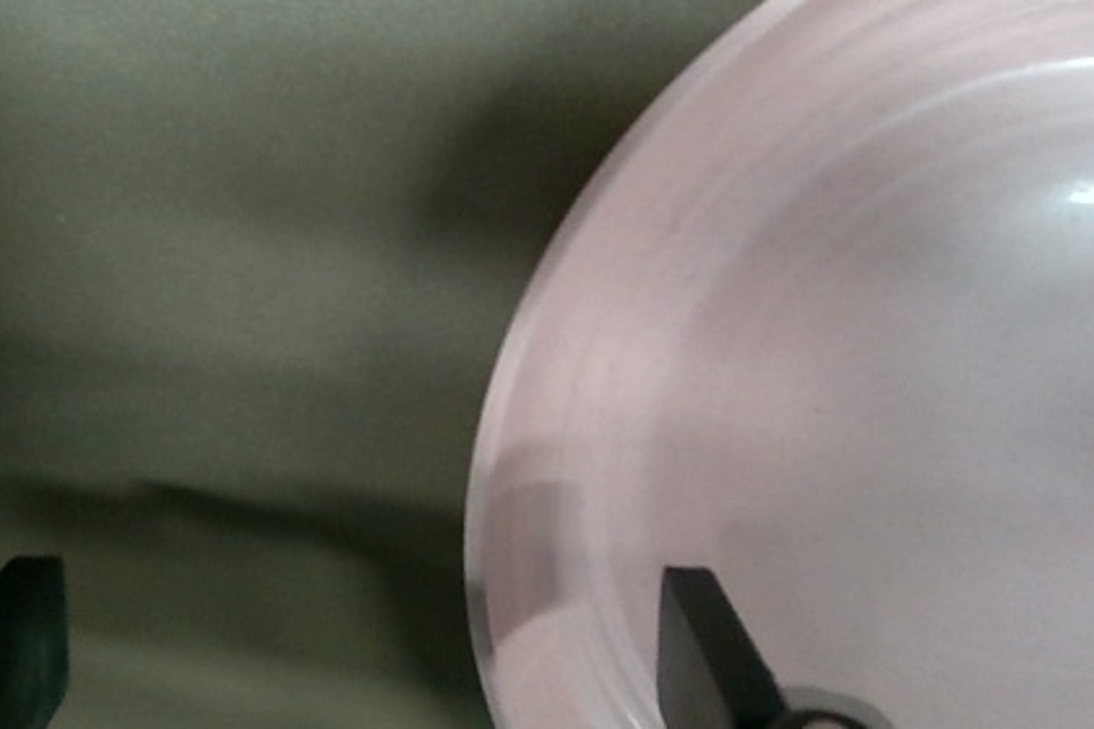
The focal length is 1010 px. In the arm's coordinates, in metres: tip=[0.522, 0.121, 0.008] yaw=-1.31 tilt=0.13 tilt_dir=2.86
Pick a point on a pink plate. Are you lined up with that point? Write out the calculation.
Pink plate: at (879, 339)
Spot straight below the gripper: (373, 580)
Offset right in the image: about 0.082 m
Offset up in the image: about 0.045 m
Image right, in the arm's axes = (cos(yaw), sin(yaw)) = (cos(-1.31), sin(-1.31)) = (0.258, -0.966)
Image up, in the arm's axes = (-sin(yaw), cos(yaw)) = (0.966, 0.258)
Move = offset right * image right + offset up * image up = 0.082 * (0.258, -0.966) + 0.045 * (0.966, 0.258) = (0.065, -0.068) m
New position = tip + move = (0.522, 0.121) + (0.065, -0.068) = (0.587, 0.053) m
Distance to move = sqrt(0.065^2 + (-0.068)^2) = 0.094 m
Lined up (within 0.02 m)? 0.094 >= 0.02, so no
